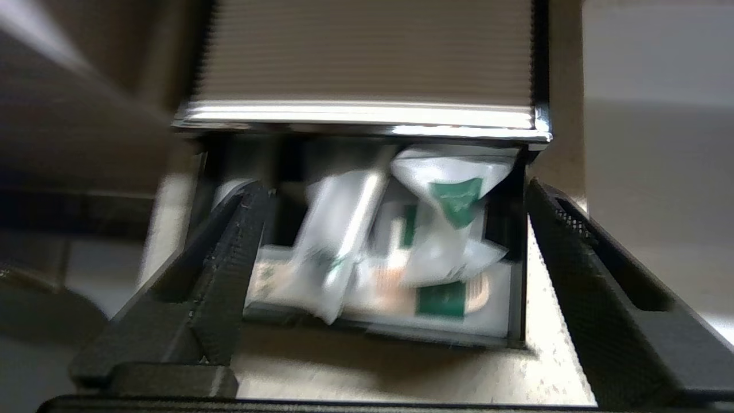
**Question:** Estimate the real-world distance between the green label at pixel (452, 198) and the long stick-shaped packet at pixel (344, 229). Answer in cm.
**Answer:** 6.4 cm

**Question:** Work out how far point (501, 77) is from point (602, 79). Answer in cm.
**Answer:** 22.1 cm

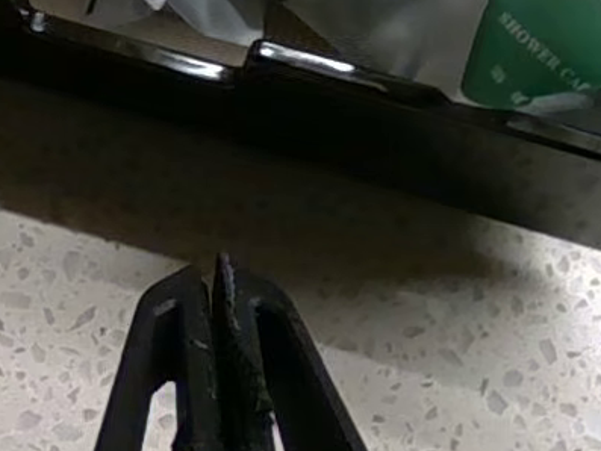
**Question:** Estimate the real-world distance between point (317, 35) and point (397, 41). Answer in cm.
**Answer:** 3.2 cm

**Question:** Work out how far point (26, 327) is from point (262, 212). Answer in cm.
**Answer:** 6.0 cm

